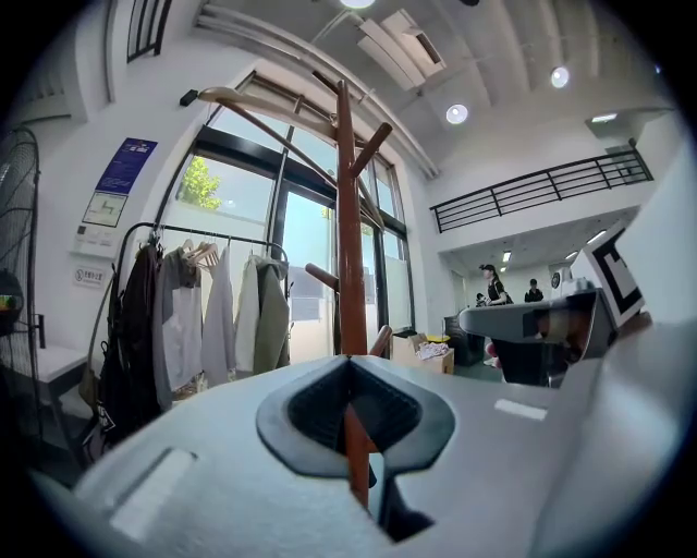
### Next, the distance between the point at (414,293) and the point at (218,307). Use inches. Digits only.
105.9

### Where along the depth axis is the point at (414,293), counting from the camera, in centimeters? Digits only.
268.2

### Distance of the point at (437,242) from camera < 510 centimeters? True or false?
True.

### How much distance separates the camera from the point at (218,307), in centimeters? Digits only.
59.0

